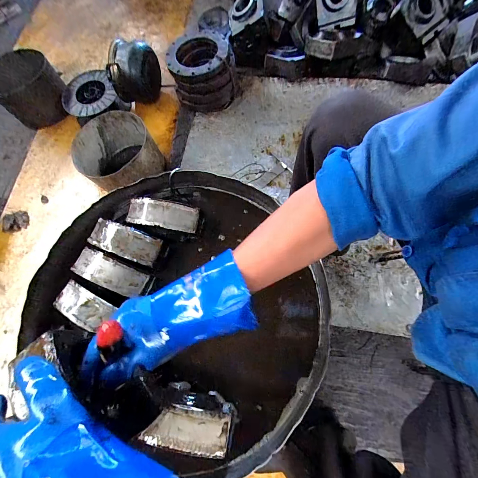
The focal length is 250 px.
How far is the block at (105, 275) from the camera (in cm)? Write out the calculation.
Edge pixels: (77, 259), (143, 291)
Real size ≈ 15.4 cm
Size in the image = √((143 - 77)² + (291 - 259)²) = 73 px
Depth = focal length · real size / size in the image = 250 · 15.4 / 73 = 52.7 cm
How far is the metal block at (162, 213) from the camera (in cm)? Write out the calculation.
Edge pixels: (128, 209), (198, 221)
Real size ≈ 15.4 cm
Size in the image = √((198 - 128)² + (221 - 209)²) = 71 px
Depth = focal length · real size / size in the image = 250 · 15.4 / 71 = 54.2 cm
